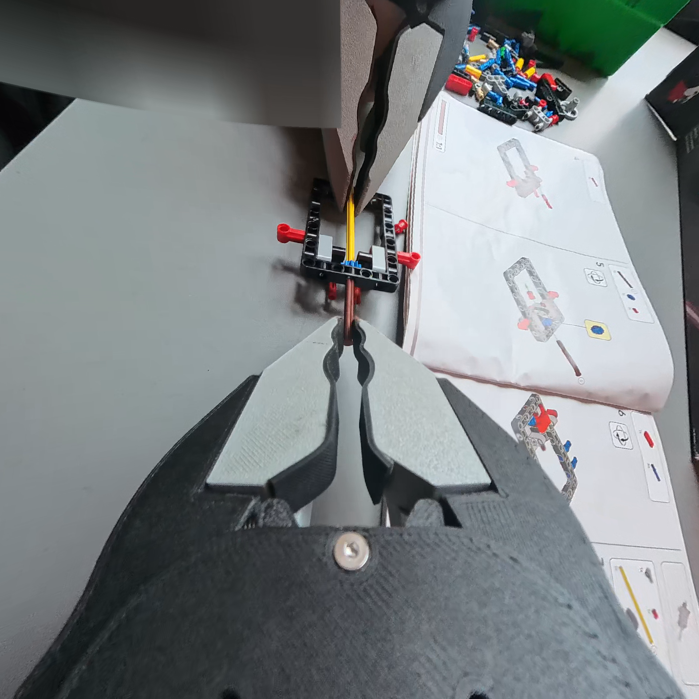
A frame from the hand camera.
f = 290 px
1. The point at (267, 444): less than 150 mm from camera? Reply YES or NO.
YES
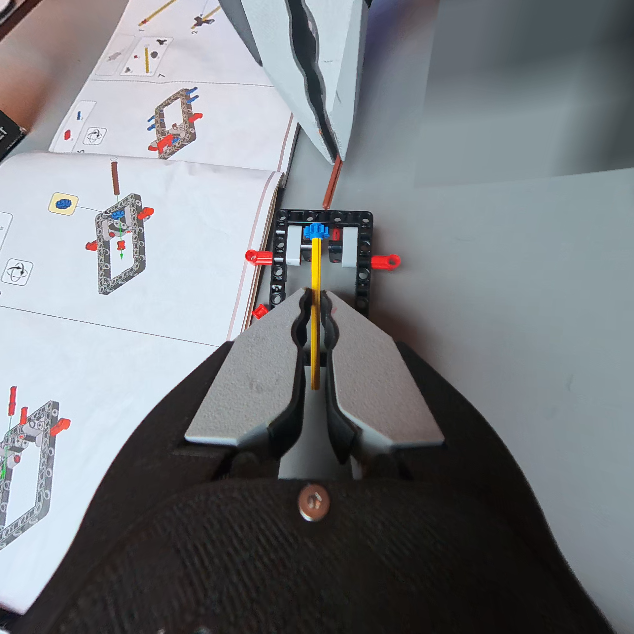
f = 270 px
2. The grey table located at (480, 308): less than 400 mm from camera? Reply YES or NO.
YES
